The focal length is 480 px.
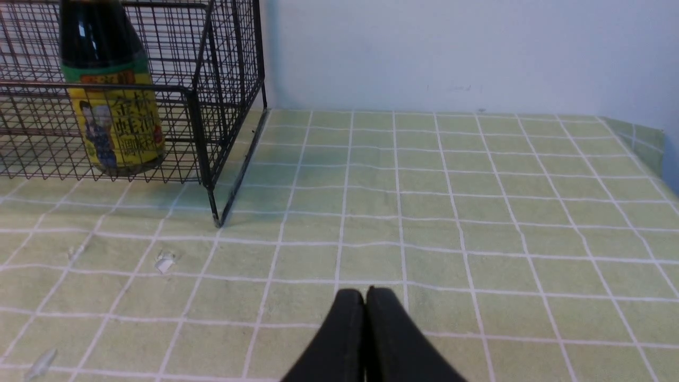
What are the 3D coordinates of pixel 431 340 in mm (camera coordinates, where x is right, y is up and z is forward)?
(52, -90, 306)

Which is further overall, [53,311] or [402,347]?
[53,311]

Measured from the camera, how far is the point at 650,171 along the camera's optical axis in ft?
1.57

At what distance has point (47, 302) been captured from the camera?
324mm

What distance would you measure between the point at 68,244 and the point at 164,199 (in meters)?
0.08

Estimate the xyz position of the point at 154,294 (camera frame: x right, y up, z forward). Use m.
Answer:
(-0.134, -0.065, 0.332)

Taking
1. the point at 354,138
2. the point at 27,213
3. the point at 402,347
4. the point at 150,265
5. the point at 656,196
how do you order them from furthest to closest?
the point at 354,138 > the point at 656,196 > the point at 27,213 > the point at 150,265 > the point at 402,347

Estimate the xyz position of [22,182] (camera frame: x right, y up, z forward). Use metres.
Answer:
(-0.298, 0.016, 0.440)

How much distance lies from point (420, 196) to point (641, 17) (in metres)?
0.32

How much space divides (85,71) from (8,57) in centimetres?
32.2

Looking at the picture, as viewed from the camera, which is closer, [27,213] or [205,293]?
[205,293]

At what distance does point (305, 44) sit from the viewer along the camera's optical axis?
0.54 m

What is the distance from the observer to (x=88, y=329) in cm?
30.7

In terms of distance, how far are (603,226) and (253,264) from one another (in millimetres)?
291

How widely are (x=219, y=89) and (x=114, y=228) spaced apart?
14.0 cm

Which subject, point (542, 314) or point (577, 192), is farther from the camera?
point (577, 192)

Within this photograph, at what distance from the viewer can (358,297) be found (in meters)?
0.11

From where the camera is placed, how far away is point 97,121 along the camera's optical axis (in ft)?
1.13

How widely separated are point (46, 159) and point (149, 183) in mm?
118

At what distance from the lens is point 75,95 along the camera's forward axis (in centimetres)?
33.4

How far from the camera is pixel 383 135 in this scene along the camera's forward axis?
0.53m

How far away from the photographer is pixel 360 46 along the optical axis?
0.54 metres

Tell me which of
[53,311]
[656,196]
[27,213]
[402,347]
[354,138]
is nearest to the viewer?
[402,347]
